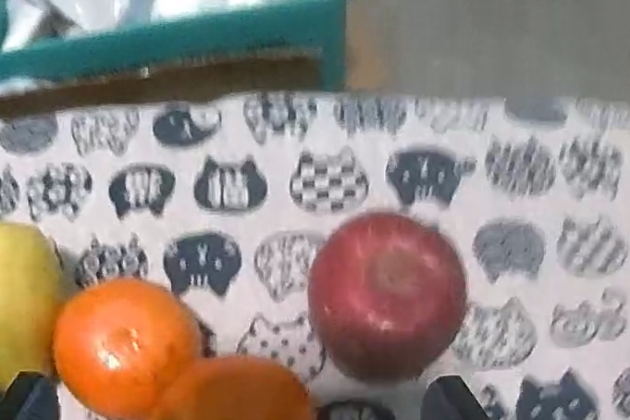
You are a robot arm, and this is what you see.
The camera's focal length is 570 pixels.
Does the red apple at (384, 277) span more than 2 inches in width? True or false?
True
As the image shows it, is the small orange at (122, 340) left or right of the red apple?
Left
